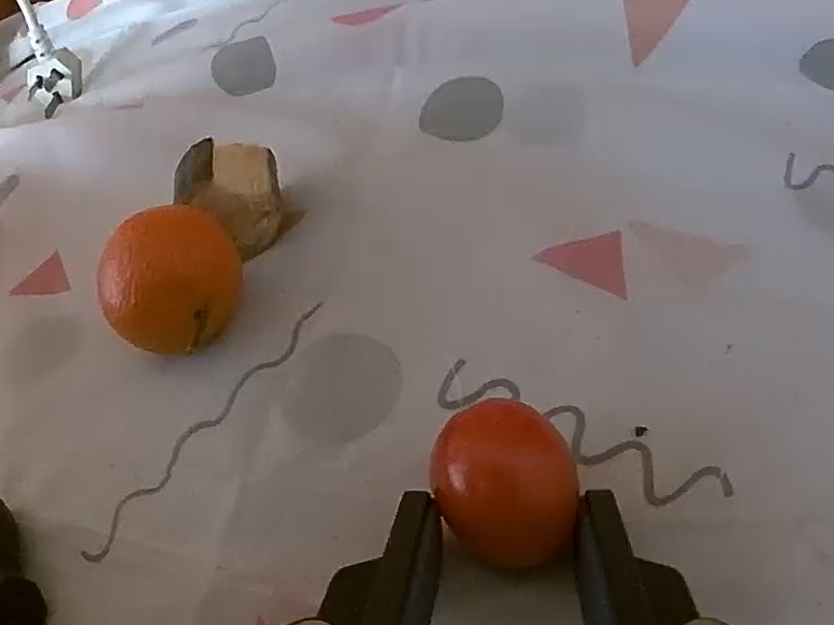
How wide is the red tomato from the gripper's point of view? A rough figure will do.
My estimate is 1 inch.
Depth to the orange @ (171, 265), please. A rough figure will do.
I'd estimate 6 inches.
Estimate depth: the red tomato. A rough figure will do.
Its depth is about 4 inches.
